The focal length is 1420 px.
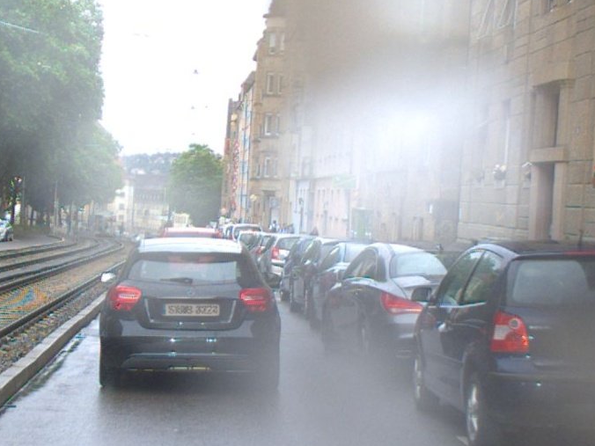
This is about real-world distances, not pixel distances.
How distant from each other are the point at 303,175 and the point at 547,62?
1973 inches

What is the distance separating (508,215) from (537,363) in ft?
68.1

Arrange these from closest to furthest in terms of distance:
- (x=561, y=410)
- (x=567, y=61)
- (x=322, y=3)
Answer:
(x=561, y=410)
(x=567, y=61)
(x=322, y=3)

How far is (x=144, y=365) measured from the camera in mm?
13017

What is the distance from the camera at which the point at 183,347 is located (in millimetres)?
13036

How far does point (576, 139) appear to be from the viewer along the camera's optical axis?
82.8 ft

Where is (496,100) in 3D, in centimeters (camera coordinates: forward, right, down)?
(3241, 449, -263)

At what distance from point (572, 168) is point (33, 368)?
45.5 ft

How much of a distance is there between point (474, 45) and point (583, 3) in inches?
371

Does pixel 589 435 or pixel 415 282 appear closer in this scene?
pixel 589 435

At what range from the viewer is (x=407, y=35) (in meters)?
46.7

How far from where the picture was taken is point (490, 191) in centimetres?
3230

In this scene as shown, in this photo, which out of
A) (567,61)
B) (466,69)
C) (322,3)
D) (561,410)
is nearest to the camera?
(561,410)

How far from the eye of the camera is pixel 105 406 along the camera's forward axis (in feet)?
41.0

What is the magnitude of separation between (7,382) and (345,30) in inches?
2124

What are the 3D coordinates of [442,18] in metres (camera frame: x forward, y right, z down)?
(39.73, 4.02, -5.41)

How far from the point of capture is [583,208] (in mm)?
24621

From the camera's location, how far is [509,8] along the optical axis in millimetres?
31675

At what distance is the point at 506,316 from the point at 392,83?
40192 mm

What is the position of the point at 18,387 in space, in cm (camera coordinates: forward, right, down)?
(1275, -253, 142)

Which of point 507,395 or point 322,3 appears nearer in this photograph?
point 507,395

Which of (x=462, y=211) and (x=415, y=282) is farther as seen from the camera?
(x=462, y=211)

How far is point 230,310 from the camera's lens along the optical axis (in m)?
13.1
